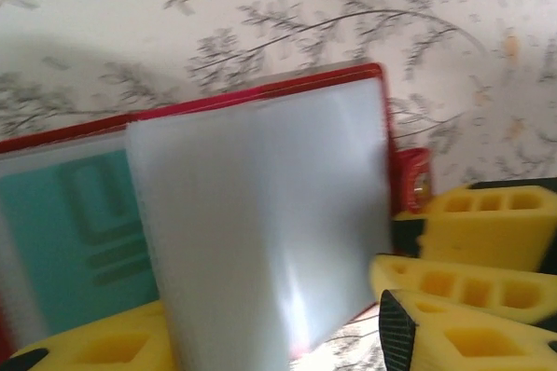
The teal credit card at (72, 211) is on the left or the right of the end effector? Left
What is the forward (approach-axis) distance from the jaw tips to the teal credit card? 12 millimeters
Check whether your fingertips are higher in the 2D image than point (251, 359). Yes
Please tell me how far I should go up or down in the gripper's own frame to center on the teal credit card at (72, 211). Up: 21 millimeters
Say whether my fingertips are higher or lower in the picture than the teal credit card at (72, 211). Lower
